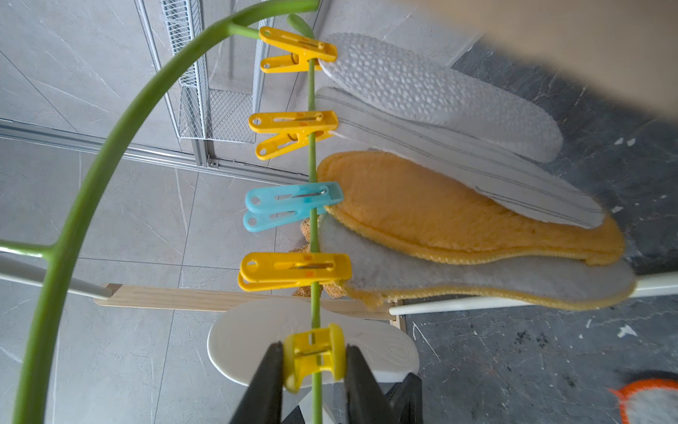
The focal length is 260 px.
Question: From this vantage point, how far off is the yellow clip at (313, 355)?
Answer: approx. 98 millimeters

Question: How much distance separates the camera from the spot at (591, 318)?
Answer: approx. 246 millimeters

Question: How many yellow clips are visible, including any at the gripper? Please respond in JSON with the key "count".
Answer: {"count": 4}

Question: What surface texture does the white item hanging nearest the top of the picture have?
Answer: Raised dimples or bumps

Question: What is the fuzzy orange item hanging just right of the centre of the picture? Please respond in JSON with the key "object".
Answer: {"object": "insole"}

